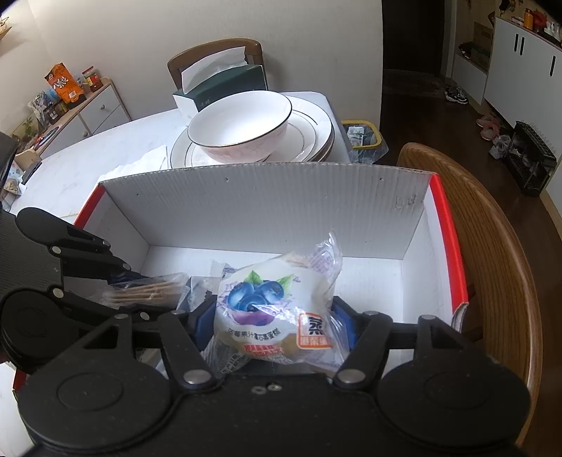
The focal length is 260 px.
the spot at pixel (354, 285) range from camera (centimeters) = 22
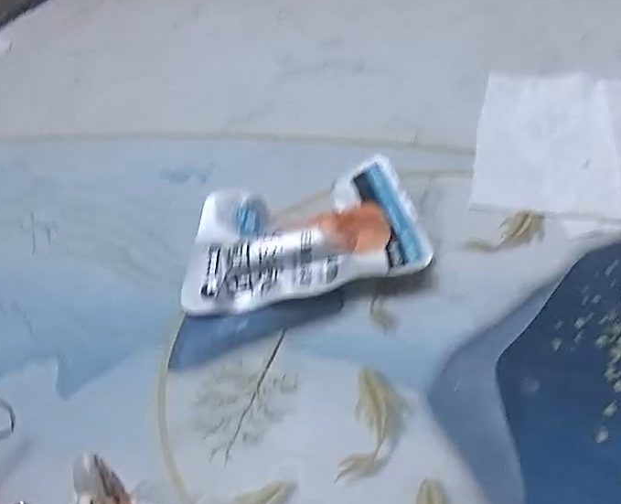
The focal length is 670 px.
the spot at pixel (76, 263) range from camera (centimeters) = 36
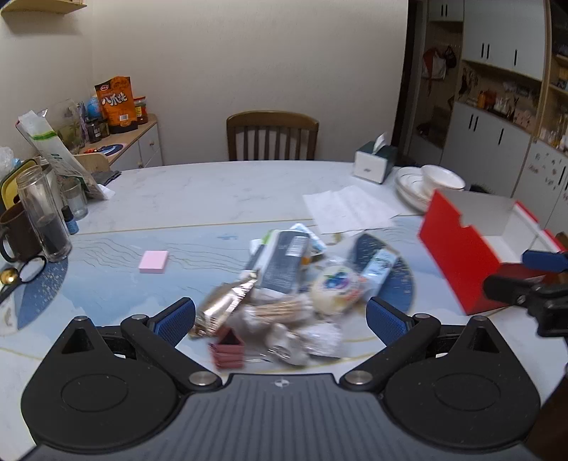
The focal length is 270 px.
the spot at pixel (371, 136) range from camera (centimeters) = 140
